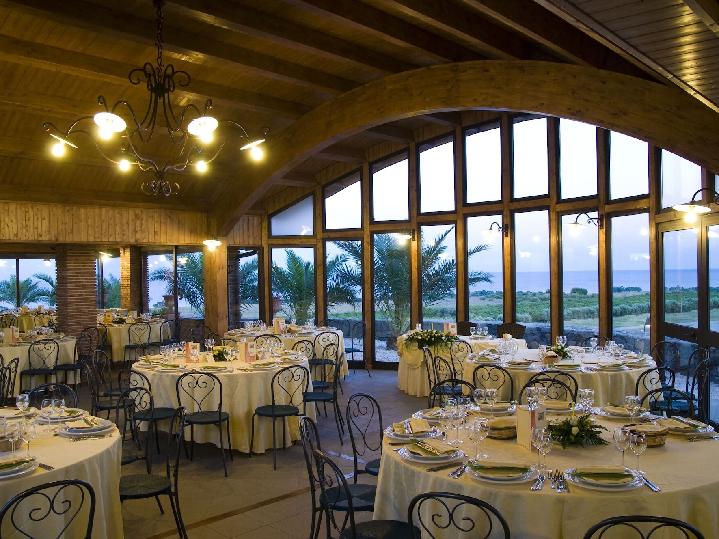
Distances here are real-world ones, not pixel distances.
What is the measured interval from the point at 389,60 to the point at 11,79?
4.92 m

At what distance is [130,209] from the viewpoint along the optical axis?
1095cm

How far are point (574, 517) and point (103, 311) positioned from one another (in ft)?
43.1

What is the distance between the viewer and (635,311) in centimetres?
835

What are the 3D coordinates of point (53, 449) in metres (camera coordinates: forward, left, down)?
(3.47, 1.87, 1.10)

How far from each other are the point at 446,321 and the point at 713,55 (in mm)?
7784

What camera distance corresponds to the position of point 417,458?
3108 mm

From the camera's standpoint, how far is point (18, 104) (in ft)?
23.3

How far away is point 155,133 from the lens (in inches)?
365

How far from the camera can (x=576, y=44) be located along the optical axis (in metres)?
5.81

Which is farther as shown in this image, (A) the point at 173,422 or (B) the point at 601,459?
(A) the point at 173,422

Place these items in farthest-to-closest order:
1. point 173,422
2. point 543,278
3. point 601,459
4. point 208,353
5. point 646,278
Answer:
point 543,278, point 646,278, point 208,353, point 173,422, point 601,459

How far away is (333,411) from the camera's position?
8.17 meters

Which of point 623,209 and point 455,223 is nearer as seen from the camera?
point 623,209

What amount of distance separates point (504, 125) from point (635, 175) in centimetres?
252

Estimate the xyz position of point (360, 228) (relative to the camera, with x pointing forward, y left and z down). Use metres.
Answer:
(11.60, -0.02, -0.82)

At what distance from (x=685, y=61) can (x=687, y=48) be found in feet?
0.75

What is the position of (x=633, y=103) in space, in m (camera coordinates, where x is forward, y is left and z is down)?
(5.57, -2.61, -1.58)

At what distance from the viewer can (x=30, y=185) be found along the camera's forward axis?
9.65 metres

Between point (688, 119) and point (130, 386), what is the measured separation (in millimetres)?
6697

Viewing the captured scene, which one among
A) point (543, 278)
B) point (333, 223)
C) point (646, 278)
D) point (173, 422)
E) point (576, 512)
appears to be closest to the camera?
point (576, 512)

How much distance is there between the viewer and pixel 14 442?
3361 mm

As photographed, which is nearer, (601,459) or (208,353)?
(601,459)
